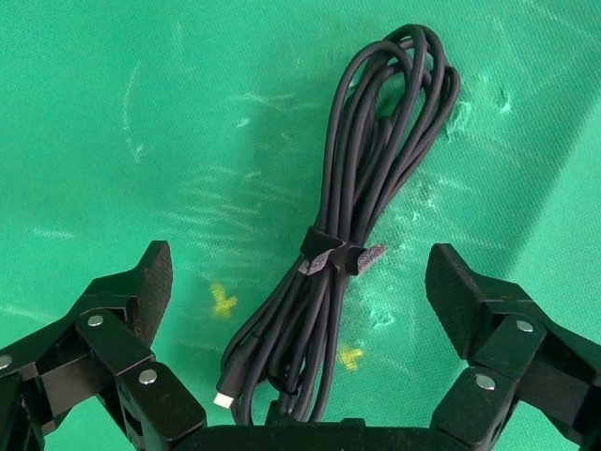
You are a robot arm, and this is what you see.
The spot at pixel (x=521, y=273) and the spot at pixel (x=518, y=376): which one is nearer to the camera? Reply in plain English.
The spot at pixel (x=518, y=376) is closest.
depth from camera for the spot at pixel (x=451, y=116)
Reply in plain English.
Maybe 17.5 centimeters.
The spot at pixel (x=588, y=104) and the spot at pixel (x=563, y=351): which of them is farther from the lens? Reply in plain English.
Looks like the spot at pixel (x=588, y=104).
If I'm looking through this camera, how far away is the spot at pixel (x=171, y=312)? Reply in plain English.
Roughly 18.5 centimeters.
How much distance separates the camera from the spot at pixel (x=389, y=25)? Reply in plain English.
Its depth is about 17.0 centimeters.
